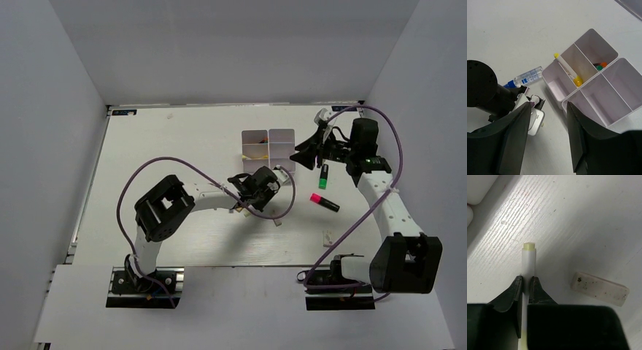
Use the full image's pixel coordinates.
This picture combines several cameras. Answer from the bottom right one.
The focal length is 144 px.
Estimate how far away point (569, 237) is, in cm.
14.2
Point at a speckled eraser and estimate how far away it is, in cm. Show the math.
Location: (599, 288)
Opposite edges: (572, 280), (626, 297)
Apparent size = √((626 − 572)² + (297 − 280)²) = 57 px
True size ≈ 5.7 cm
Depth = focal length × true size ÷ apparent size = 144 × 5.7 ÷ 57 = 14.4 cm
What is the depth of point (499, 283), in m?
0.154
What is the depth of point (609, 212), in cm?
13.6
